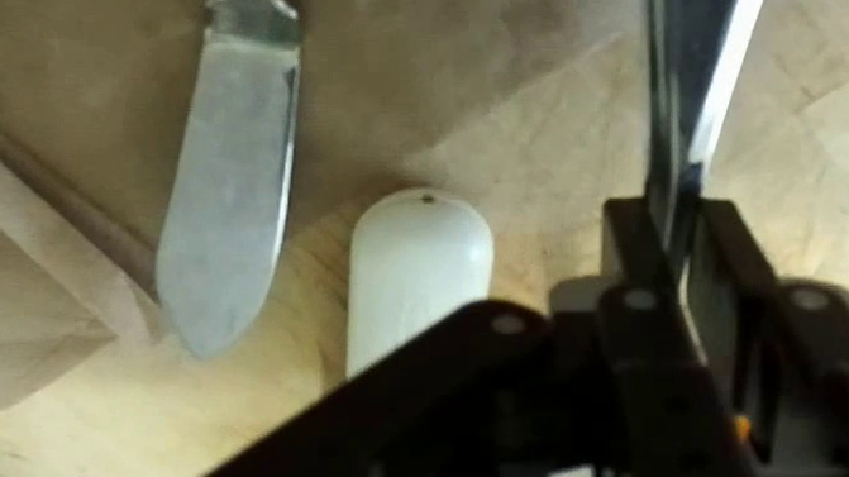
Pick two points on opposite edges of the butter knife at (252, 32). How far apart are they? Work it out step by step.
Actual size ≈ 1.7 cm
Opposite edges: (206, 25), (302, 40)
Size in the image = √((302 − 206)² + (40 − 25)²) = 97 px
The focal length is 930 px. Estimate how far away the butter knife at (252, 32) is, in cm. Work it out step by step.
Distance from the camera = focal length × actual size ÷ size in the image = 930 × 1.7 ÷ 97 = 16.3 cm
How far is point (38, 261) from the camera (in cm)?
19.8
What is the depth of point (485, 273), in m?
0.191
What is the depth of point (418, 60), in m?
0.172
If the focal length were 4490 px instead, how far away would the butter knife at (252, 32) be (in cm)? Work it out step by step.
Distance from the camera = focal length × actual size ÷ size in the image = 4490 × 1.7 ÷ 97 = 78.7 cm
